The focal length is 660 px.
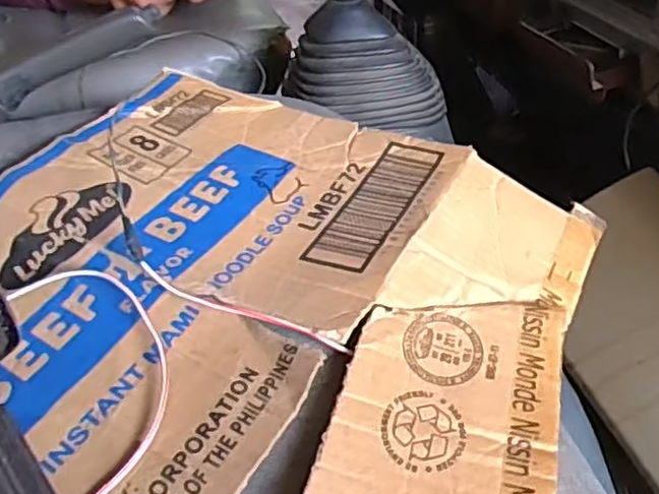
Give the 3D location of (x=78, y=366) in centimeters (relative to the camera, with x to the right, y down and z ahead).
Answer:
(-13.2, 6.1, 38.6)

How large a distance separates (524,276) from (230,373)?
18.7cm

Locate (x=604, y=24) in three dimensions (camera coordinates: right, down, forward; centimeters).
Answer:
(29.7, -23.9, 66.6)

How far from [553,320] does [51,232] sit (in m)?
0.311

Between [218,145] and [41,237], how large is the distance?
139mm

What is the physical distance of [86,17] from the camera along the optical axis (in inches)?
34.92

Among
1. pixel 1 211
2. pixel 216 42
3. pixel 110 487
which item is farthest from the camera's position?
pixel 216 42

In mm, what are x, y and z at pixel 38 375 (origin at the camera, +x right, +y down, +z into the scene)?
(-153, 66, 385)

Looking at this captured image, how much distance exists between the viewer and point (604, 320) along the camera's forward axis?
0.592 metres

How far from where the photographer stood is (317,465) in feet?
1.052

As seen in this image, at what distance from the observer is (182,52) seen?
710mm

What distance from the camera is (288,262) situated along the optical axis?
1.375 ft

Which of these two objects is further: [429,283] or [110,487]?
[429,283]

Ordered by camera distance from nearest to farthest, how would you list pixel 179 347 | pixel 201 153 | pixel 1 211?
pixel 179 347 < pixel 1 211 < pixel 201 153

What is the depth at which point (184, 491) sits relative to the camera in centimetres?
32.7

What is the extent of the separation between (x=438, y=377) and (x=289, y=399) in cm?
7.8

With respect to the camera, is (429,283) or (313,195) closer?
(429,283)

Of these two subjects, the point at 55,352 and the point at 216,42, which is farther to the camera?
the point at 216,42

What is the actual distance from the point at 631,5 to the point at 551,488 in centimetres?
53.8

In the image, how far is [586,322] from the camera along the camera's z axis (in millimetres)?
599

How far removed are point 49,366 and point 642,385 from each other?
1.498 feet

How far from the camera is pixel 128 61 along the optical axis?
69.1 cm

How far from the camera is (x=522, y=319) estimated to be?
1.252 feet
